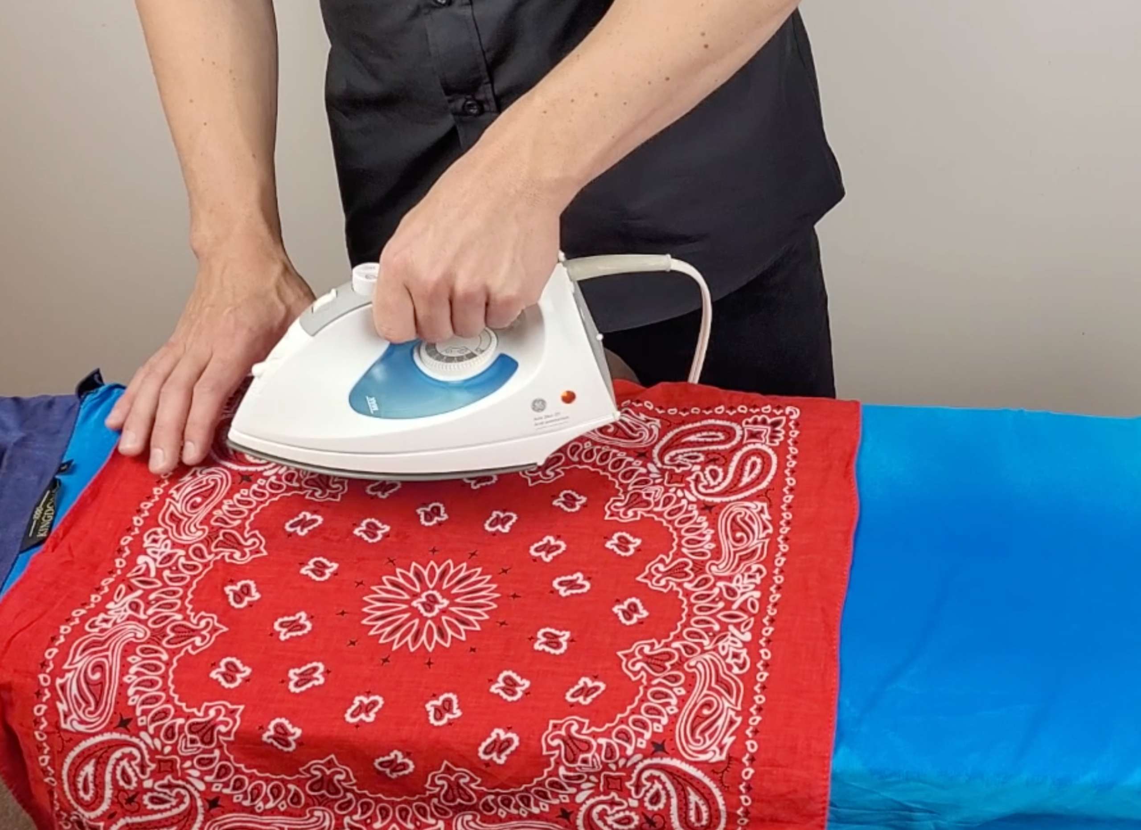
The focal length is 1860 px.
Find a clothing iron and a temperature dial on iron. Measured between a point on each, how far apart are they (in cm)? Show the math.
Clothing iron: pixel (436, 386), depth ≈ 126.7 cm
Temperature dial on iron: pixel (457, 356), depth ≈ 127.5 cm
Difference in the image plane ≈ 2.5 cm
Depth difference = 127.5 - 126.7 = 0.8 cm
Total distance = √(difference in the image plane² + depth difference²) = √(2.5² + 0.8²) = 2.6 cm
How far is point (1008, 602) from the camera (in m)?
1.197
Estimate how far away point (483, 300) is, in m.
1.198
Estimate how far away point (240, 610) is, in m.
1.218
